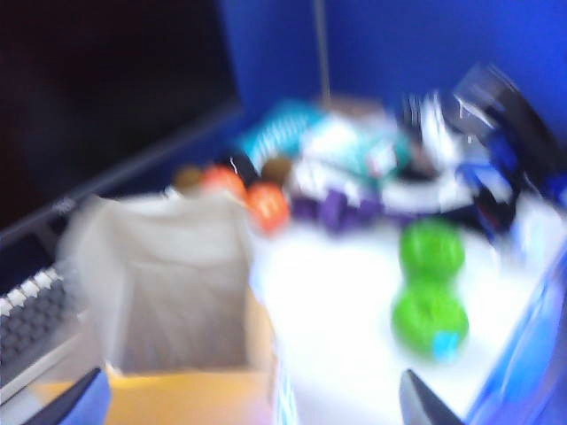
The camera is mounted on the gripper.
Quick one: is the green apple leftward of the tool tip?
No.

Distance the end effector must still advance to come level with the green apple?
34.8 centimeters.

